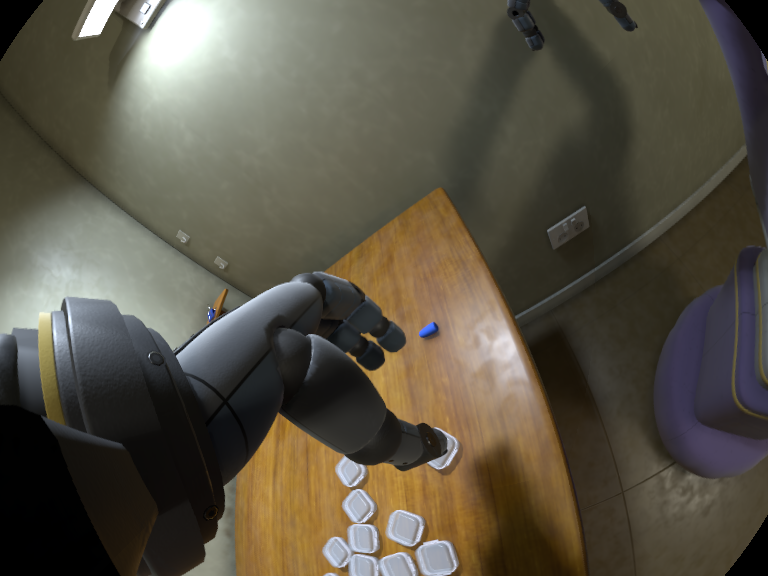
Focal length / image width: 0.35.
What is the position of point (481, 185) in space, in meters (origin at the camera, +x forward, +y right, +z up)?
(0.548, 0.219, 0.231)

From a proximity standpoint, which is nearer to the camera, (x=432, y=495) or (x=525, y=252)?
(x=432, y=495)

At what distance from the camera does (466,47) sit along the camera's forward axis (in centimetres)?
33.0

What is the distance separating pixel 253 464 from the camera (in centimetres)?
40.0

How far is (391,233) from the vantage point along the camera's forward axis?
0.486 metres

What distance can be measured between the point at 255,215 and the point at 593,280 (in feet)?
3.719

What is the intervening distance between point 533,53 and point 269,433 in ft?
2.921

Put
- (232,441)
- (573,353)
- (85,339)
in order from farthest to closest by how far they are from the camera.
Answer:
(573,353) → (232,441) → (85,339)

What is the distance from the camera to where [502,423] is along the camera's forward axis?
0.203 m

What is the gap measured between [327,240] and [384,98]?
0.347 m

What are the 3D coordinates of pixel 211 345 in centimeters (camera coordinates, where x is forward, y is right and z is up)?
(5.2, -4.0, -1.3)

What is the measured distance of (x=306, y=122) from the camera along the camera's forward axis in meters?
0.422

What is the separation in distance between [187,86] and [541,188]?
816mm

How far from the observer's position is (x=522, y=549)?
0.121 metres

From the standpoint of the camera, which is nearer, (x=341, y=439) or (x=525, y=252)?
(x=341, y=439)

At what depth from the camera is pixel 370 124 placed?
439mm

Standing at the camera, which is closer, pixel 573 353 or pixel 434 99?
pixel 434 99

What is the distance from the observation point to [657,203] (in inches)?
22.34

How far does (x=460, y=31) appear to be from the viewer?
307 millimetres

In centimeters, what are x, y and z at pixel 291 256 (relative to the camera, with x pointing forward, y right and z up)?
(64.8, -23.3, 7.9)

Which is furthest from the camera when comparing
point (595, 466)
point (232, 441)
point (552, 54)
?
point (595, 466)

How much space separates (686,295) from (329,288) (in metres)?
1.166

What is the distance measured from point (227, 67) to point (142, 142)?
0.268 meters
